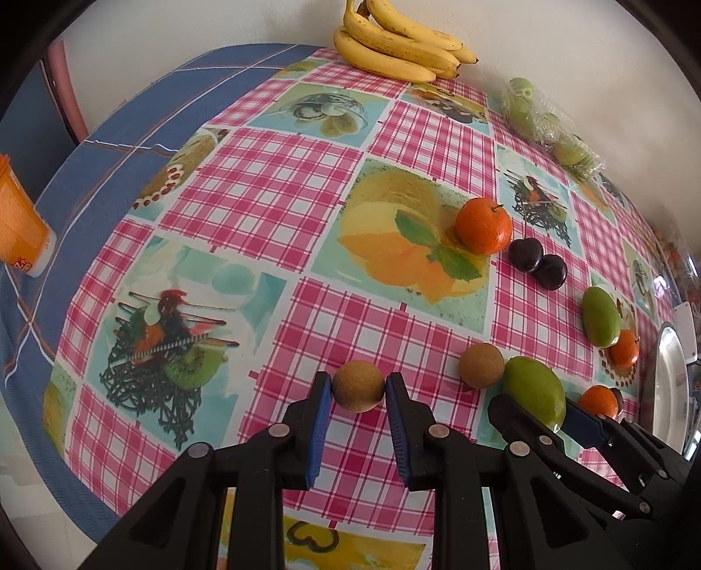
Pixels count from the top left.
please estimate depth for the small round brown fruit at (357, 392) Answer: Looks like 114 mm.
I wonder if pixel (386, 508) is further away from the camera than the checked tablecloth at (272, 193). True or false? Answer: false
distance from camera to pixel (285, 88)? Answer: 228 mm.
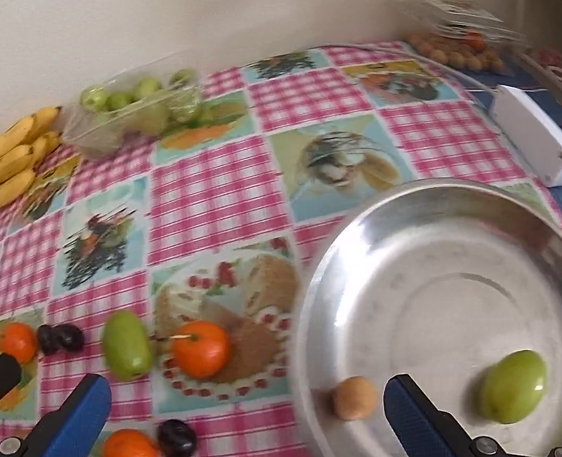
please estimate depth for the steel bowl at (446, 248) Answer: Looks like 218 mm.
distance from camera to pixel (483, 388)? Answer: 145 mm.
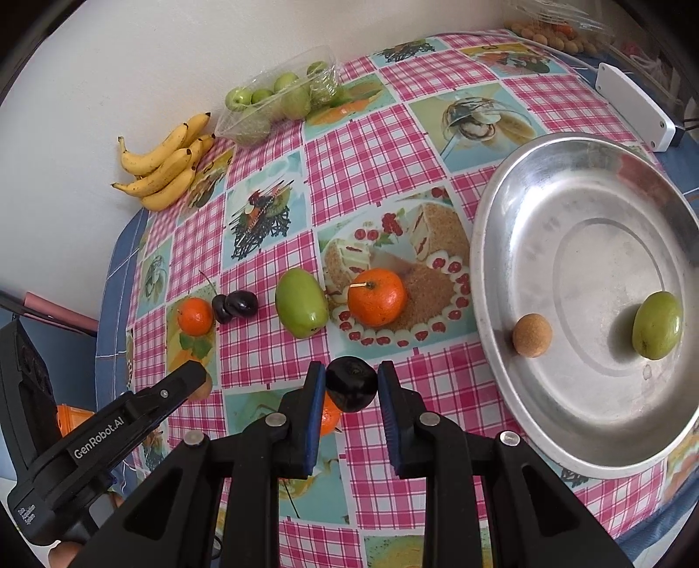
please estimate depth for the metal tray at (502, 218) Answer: Looks like 143 mm.
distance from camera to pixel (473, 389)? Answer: 145 mm.
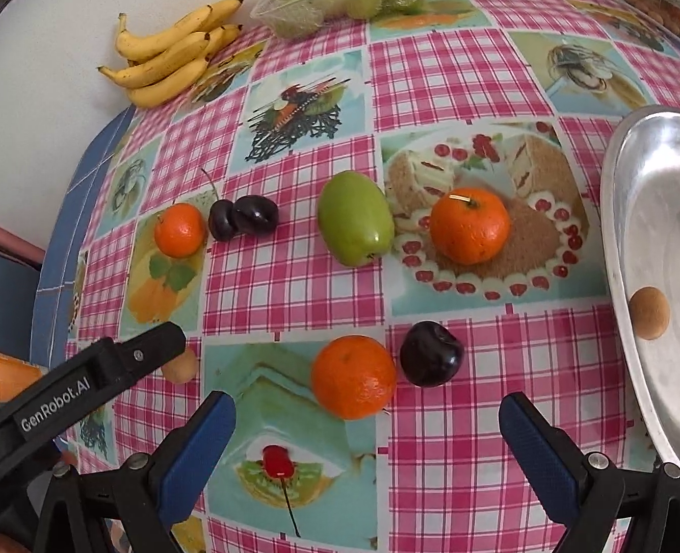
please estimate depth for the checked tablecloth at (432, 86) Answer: Looks like 189 mm.
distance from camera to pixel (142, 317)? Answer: 225 mm.
